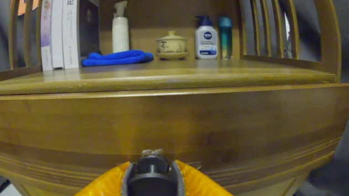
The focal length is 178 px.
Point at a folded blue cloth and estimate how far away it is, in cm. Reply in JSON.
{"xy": [117, 58], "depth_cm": 36.3}
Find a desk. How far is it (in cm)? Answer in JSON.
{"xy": [150, 79], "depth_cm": 16.5}
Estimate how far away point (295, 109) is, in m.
0.15
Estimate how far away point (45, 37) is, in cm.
33.4
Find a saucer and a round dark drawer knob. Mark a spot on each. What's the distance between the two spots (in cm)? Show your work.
Saucer: pixel (172, 57), depth ≈ 42.9 cm
Round dark drawer knob: pixel (151, 179), depth ≈ 10.6 cm
Gap in the image plane ≈ 17.4 cm
Depth gap = 42.9 - 10.6 = 32.3 cm
Straight-line distance = sqrt(gap in the image plane^2 + depth gap^2) = sqrt(17.4^2 + 32.3^2) = 36.7 cm
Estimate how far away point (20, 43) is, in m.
0.28
